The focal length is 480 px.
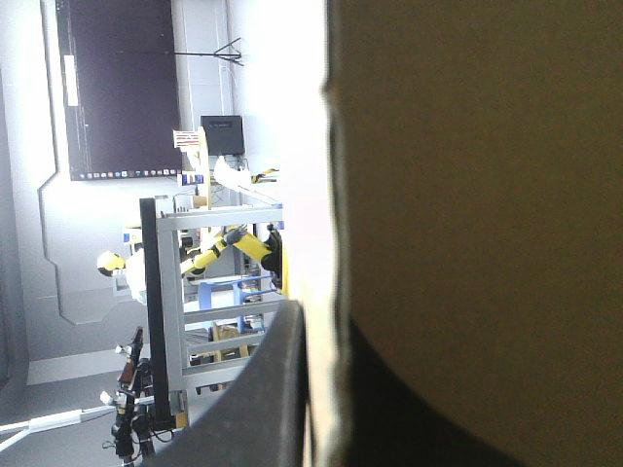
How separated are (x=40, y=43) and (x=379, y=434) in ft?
16.625

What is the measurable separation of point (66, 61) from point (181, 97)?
3.341 ft

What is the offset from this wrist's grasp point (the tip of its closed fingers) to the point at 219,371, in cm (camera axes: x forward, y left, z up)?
(203.0, 39.4, -68.9)

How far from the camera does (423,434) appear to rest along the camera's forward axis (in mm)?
64

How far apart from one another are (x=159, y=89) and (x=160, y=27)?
0.572m

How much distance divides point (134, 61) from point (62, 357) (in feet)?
9.265

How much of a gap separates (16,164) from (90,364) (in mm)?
1940

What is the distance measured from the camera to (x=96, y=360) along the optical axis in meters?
4.543

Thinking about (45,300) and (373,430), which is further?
(45,300)

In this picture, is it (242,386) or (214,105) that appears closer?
(242,386)

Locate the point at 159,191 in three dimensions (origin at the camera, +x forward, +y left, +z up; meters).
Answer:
(4.658, 1.433, 0.176)

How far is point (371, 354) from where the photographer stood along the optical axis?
0.086m

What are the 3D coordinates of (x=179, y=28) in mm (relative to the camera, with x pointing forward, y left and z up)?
(4587, 1211, 1713)

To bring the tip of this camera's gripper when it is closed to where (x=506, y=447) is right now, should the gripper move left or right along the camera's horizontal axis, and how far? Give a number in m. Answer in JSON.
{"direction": "right", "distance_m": 0.036}

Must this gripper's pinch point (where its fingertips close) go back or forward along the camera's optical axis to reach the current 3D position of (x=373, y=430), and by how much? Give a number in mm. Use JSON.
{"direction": "back", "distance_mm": 55}

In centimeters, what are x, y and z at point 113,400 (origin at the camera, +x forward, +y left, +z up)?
(236.3, 94.4, -93.0)

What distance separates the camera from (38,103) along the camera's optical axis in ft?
14.201

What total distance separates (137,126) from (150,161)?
344mm

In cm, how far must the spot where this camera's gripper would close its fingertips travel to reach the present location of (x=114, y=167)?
478.6

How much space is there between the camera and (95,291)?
457.3 centimetres

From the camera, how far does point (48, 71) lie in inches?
170.07

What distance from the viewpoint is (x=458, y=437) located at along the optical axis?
6.3 centimetres

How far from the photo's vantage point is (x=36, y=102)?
4323 millimetres

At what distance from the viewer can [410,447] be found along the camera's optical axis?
60 millimetres
